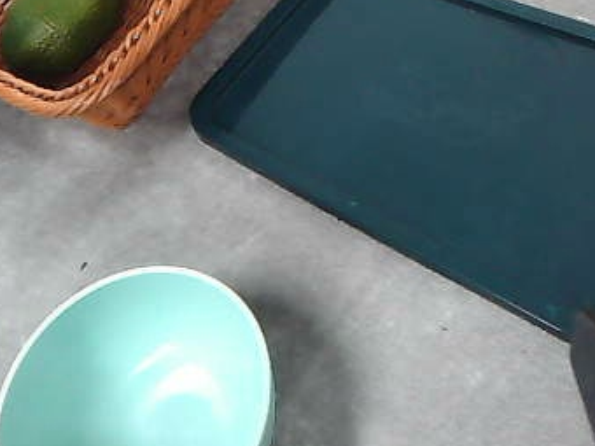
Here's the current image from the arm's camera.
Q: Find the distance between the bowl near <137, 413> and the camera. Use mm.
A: 379 millimeters.
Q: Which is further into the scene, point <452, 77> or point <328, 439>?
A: Point <452, 77>.
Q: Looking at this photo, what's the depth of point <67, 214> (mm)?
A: 458 millimeters.
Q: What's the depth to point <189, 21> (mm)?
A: 477 millimeters.
